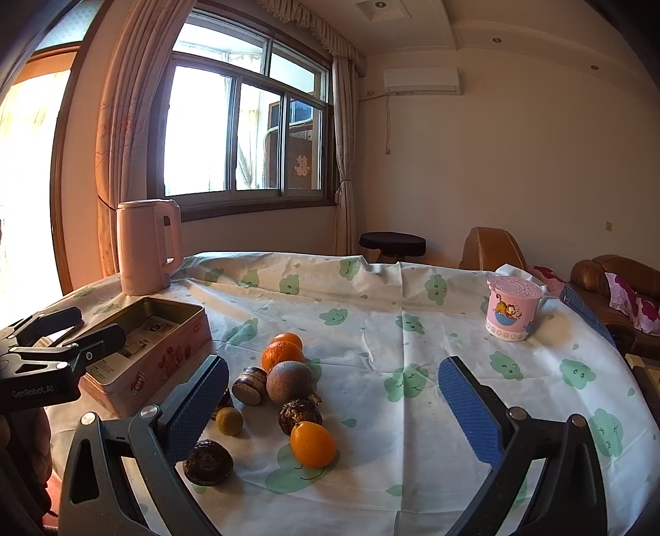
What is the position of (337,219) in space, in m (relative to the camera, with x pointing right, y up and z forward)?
(0.076, 0.487, 2.516)

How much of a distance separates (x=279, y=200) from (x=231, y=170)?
1.589 ft

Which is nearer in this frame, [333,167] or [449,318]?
[449,318]

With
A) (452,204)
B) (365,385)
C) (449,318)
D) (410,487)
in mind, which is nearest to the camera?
(410,487)

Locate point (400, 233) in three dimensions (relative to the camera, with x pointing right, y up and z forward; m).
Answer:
(0.728, 0.367, 2.550)

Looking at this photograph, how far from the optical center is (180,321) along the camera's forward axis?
1.164 feet

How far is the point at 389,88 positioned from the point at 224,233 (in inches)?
86.60

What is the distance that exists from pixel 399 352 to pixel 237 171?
65.43 inches

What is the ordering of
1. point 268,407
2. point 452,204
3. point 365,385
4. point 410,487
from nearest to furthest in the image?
point 410,487
point 268,407
point 365,385
point 452,204

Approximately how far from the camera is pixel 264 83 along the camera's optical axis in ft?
4.965

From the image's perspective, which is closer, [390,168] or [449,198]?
[449,198]

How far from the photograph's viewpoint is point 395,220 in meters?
2.552

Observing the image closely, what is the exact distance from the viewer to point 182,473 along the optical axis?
125mm

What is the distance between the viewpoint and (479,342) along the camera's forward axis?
1.067 feet

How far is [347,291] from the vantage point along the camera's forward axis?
0.475 metres

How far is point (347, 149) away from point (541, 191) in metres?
1.942

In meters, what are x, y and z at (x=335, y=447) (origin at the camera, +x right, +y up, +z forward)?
(0.005, -0.151, 0.176)

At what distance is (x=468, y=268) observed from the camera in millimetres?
1495

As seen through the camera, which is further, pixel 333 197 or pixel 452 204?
pixel 333 197

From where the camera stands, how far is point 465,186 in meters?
2.091

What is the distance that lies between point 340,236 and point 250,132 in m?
1.335

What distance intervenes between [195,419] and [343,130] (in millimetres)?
2538

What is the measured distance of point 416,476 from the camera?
0.139 metres
